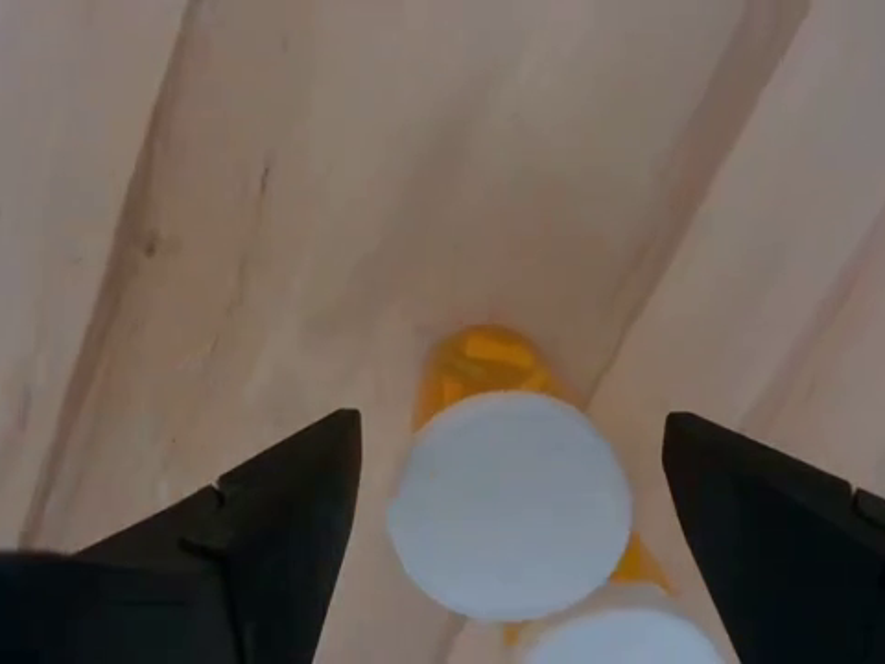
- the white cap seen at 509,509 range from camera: 12 cm
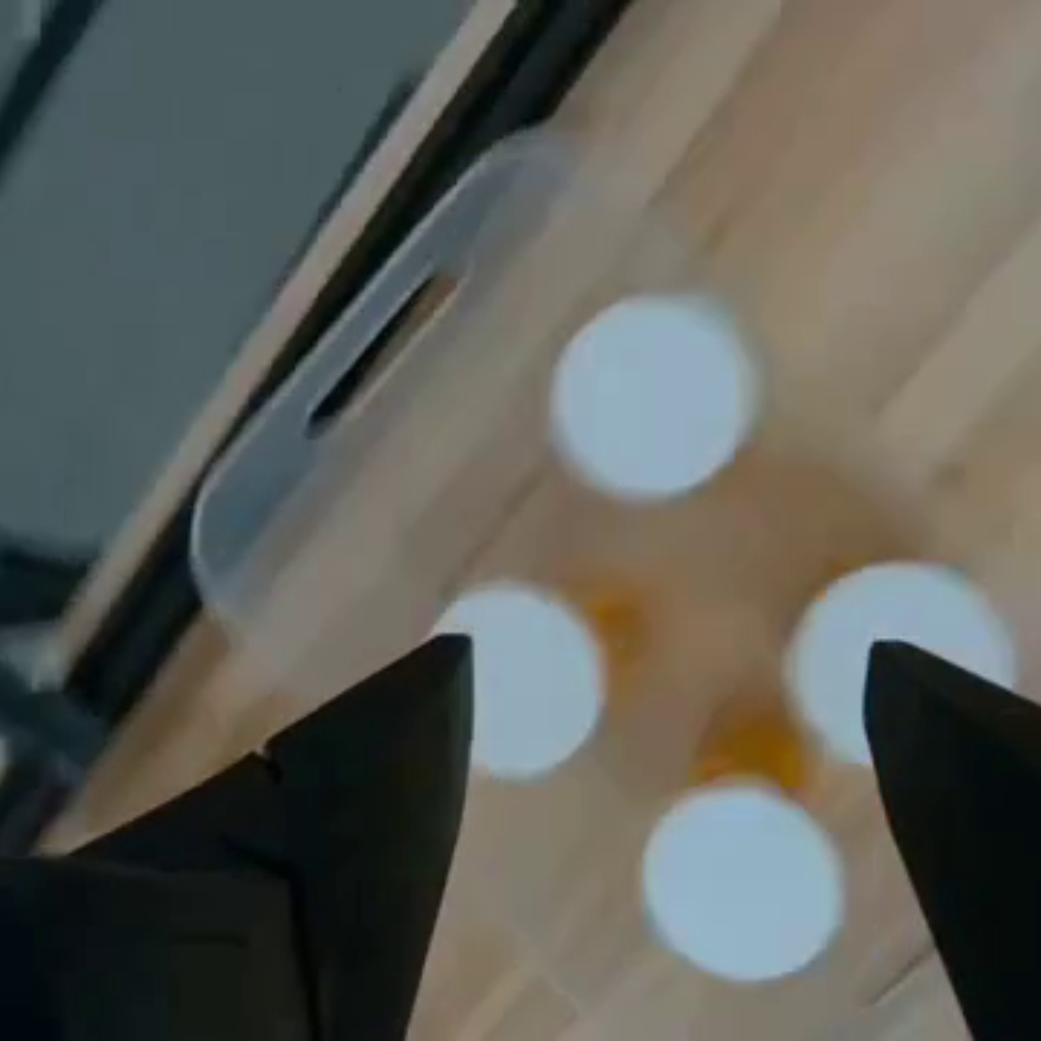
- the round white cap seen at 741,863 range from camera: 21 cm
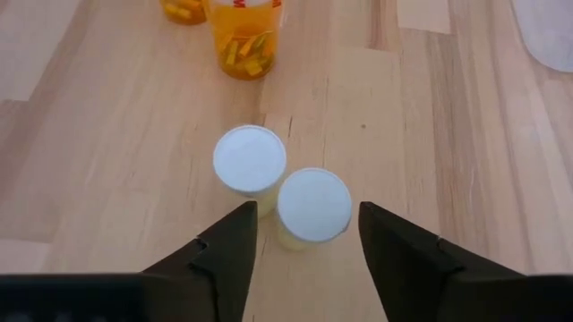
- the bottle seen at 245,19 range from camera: 14 cm
